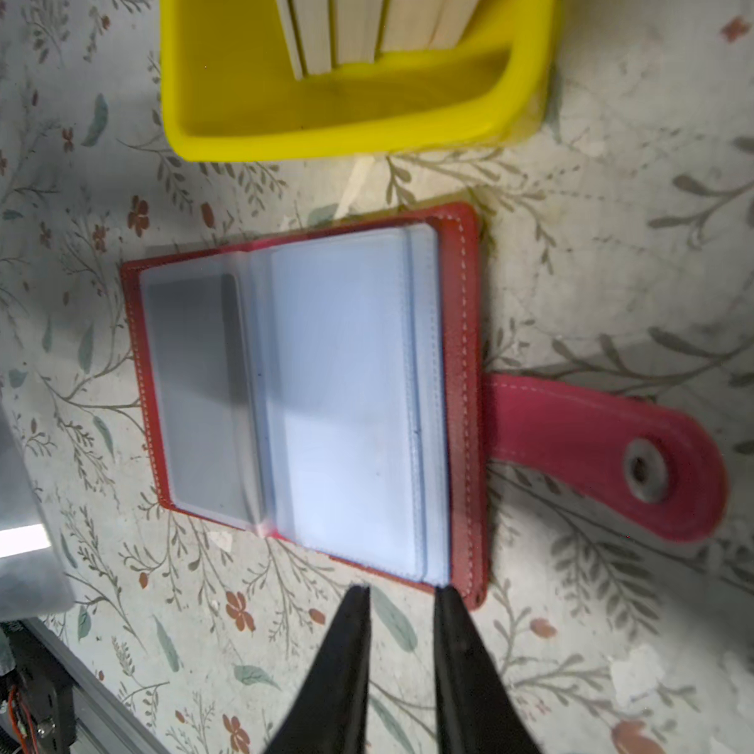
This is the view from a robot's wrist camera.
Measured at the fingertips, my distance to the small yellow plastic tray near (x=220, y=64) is 5.2 inches.
